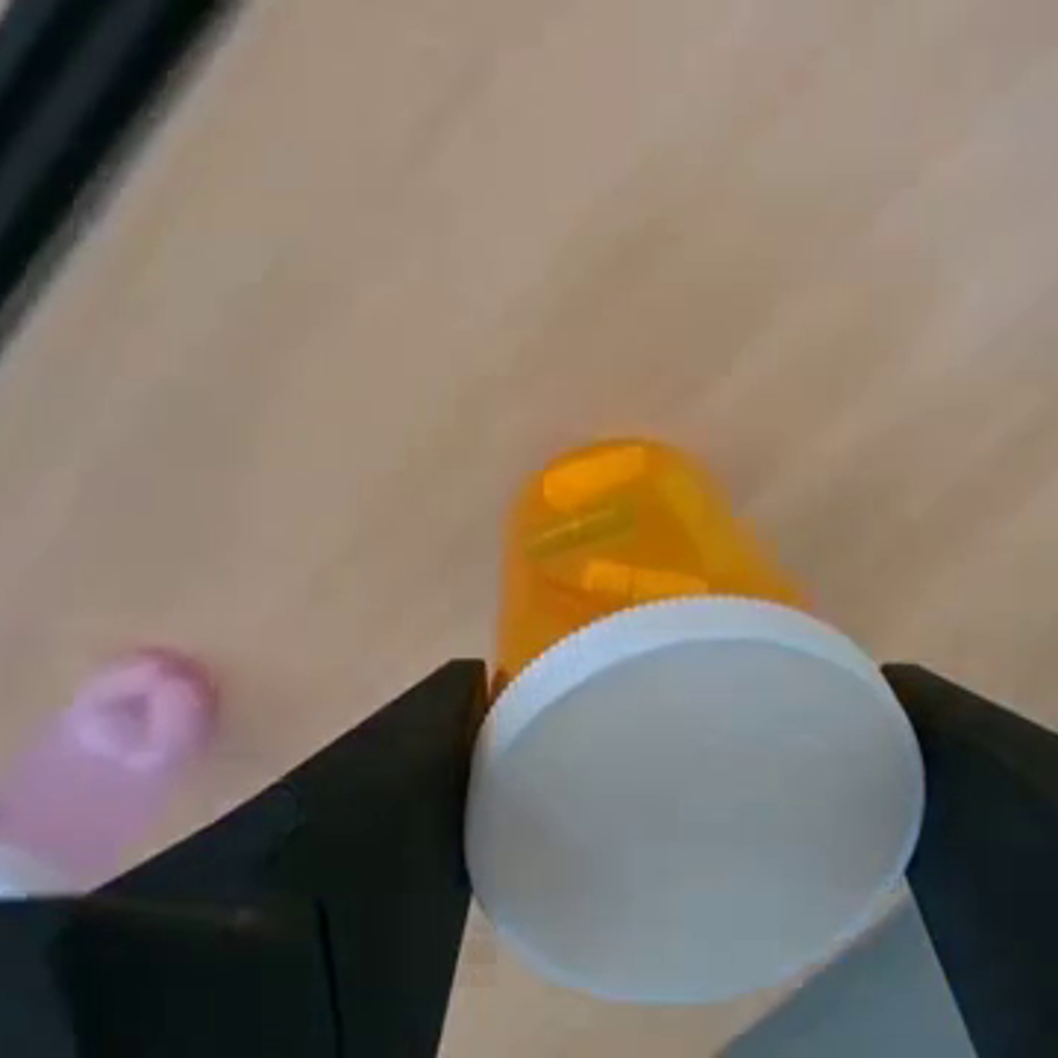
Input: Of the statements the orange bottle at pixel <627, 533> is nearer or the white cap at pixel <697, 792> is nearer, regarding closeness to the lens, which one is an error?
Output: The orange bottle is nearer
Input: A robot must accept the correct claim about distance to the camera. Which does it accept: the white cap at pixel <697, 792> is nearer or the orange bottle at pixel <627, 533> is nearer?
Output: The white cap is nearer
